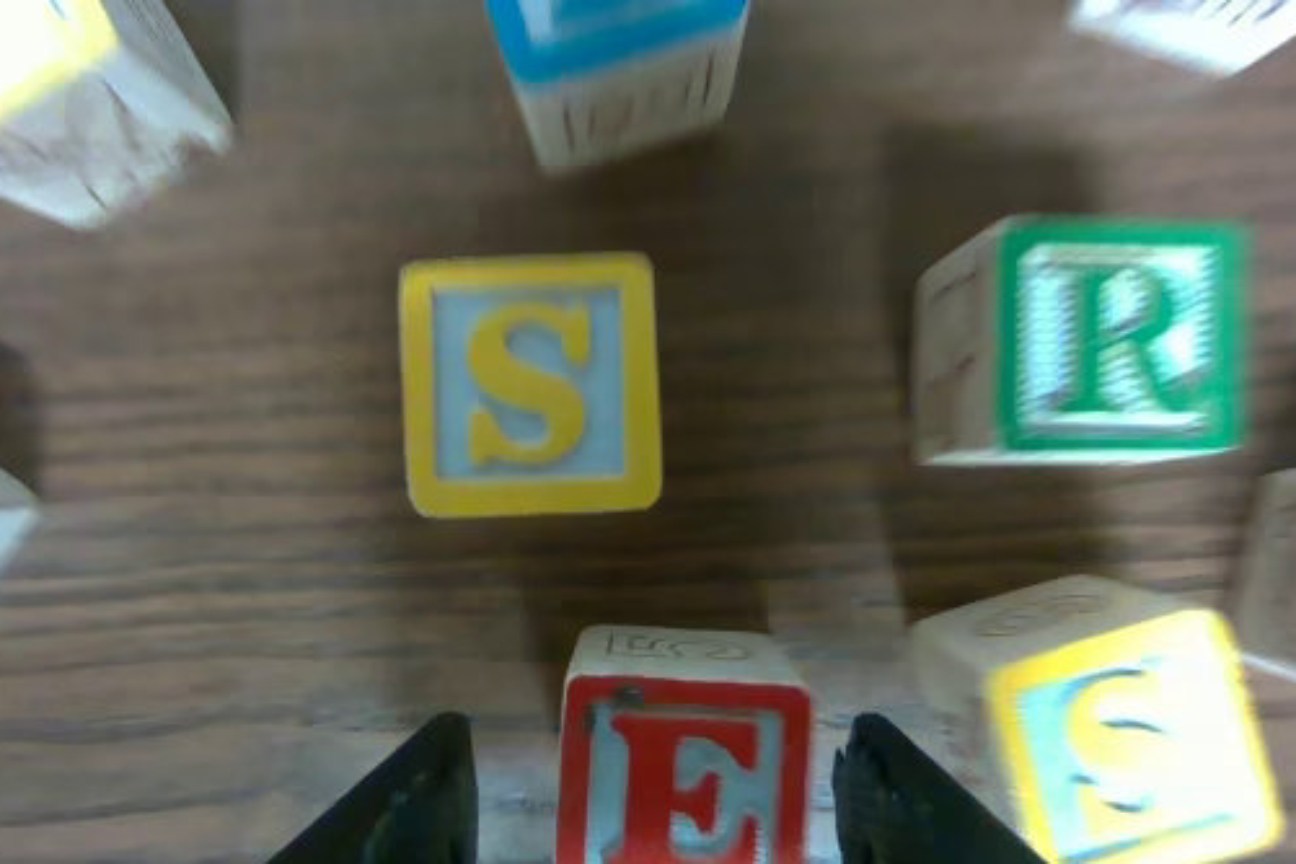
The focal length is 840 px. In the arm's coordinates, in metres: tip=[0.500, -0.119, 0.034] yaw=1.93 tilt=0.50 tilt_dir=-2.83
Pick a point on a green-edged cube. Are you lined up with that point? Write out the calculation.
Green-edged cube: at (1077, 311)
Spot straight below the gripper: (641, 757)
Offset right in the picture ≈ 0.052 m
Offset up in the picture ≈ 0.053 m
Picture right, in the arm's axes = (cos(yaw), sin(yaw)) = (cos(1.93), sin(1.93)) = (-0.352, 0.936)
Picture up, in the arm's axes = (-sin(yaw), cos(yaw)) = (-0.936, -0.352)
Move = offset right × picture right + offset up × picture up = 0.052 × (-0.352, 0.936) + 0.053 × (-0.936, -0.352) = (-0.068, 0.030) m
Goal = tip + move = (0.500, -0.119) + (-0.068, 0.030) = (0.432, -0.089) m
Length of the move = √((-0.068)² + 0.030²) = 0.074 m
Lined up (within 0.02 m)? 0.074 ≥ 0.02, so no
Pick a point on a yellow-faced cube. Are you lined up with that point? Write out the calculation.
Yellow-faced cube: at (531, 397)
Spot straight below the gripper: (641, 757)
Offset right in the picture ≈ -0.013 m
Offset up in the picture ≈ 0.041 m
Picture right, in the arm's axes = (cos(yaw), sin(yaw)) = (cos(1.93), sin(1.93)) = (-0.352, 0.936)
Picture up, in the arm's axes = (-sin(yaw), cos(yaw)) = (-0.936, -0.352)
Move = offset right × picture right + offset up × picture up = -0.013 × (-0.352, 0.936) + 0.041 × (-0.936, -0.352) = (-0.034, -0.027) m
Goal = tip + move = (0.500, -0.119) + (-0.034, -0.027) = (0.466, -0.146) m
Length of the move = √((-0.034)² + (-0.027)²) = 0.043 m
Lined up (within 0.02 m)? 0.043 ≥ 0.02, so no
